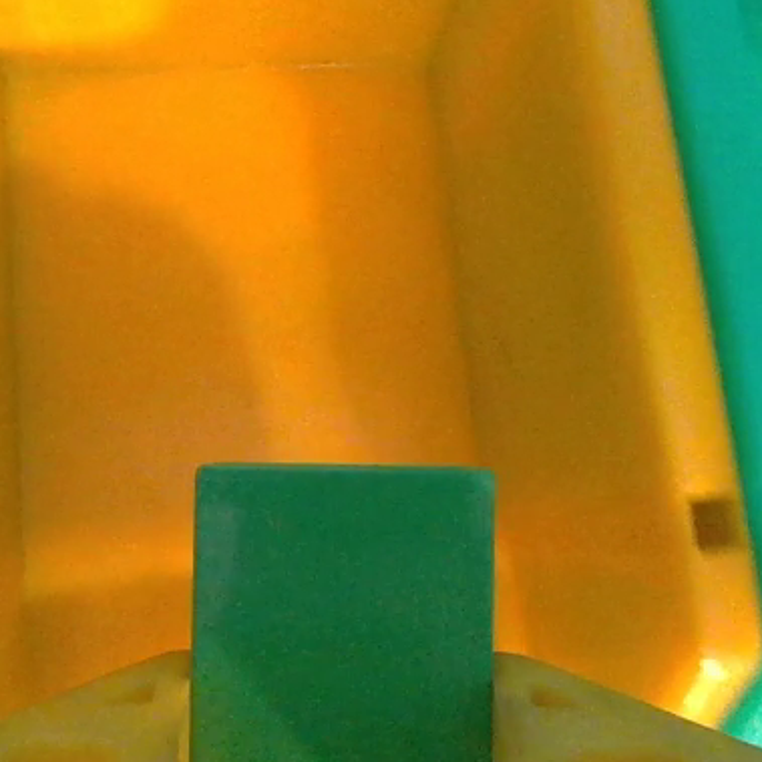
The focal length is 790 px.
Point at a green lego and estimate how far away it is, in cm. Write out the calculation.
Pixel: (344, 636)
Edges: (193, 660), (492, 665)
Apparent size = sqrt((492 - 193)^2 + (665 - 660)^2) = 299 px
Real size ≈ 3.0 cm
Depth = focal length * real size / apparent size = 790 * 3.0 / 299 = 7.9 cm
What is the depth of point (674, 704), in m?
0.102
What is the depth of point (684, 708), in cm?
10.1
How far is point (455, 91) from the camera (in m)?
0.168
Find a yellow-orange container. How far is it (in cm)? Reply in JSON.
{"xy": [232, 256], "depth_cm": 17.5}
